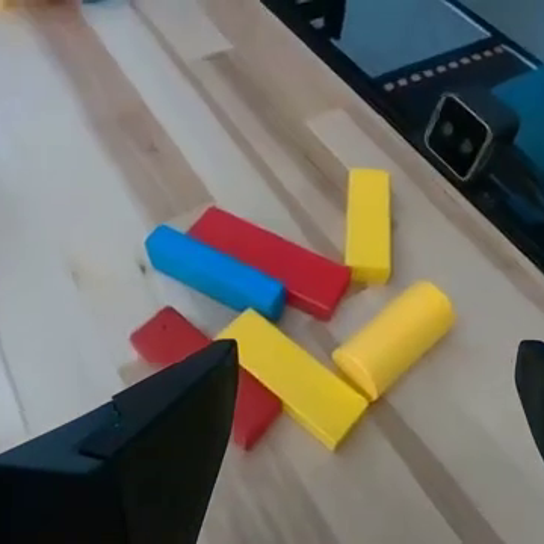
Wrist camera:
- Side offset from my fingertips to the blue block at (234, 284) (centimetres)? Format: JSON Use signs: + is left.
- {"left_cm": 6.0}
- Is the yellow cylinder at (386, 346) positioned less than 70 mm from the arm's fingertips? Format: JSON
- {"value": false}
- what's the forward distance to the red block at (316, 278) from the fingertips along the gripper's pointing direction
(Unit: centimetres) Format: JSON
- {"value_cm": 14.5}
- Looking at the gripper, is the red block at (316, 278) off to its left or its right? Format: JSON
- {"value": "left"}
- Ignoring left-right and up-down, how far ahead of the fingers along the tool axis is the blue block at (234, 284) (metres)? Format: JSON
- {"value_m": 0.128}
